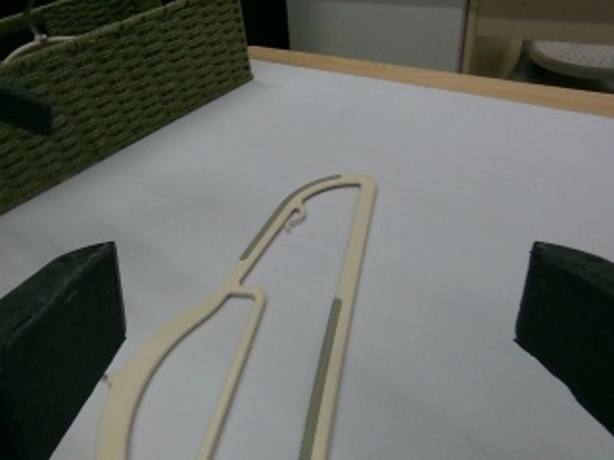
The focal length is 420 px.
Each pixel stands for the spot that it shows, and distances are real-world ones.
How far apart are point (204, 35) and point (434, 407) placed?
459 millimetres

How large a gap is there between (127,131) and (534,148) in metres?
0.402

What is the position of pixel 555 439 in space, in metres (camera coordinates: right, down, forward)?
(0.109, 0.093, 0.190)

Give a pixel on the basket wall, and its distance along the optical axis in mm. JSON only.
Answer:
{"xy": [106, 106], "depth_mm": 424}

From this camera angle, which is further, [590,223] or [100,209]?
[100,209]

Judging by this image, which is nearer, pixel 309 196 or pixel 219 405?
pixel 219 405

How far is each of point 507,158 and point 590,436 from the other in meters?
0.228

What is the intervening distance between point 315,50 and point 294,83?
4.568ft

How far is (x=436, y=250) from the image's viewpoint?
0.938ft

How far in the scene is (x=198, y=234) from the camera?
32.8cm

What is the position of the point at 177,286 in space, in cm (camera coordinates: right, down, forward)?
(-9.1, 4.0, 28.7)

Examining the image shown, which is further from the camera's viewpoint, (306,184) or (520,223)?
(306,184)

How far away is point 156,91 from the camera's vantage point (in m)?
0.461

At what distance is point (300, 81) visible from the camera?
0.539 meters

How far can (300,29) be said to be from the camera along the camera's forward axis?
5.825 feet

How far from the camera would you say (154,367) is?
0.237 metres

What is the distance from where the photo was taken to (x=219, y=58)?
510 mm

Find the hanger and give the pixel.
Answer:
[259, 307]

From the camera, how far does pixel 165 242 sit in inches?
12.81
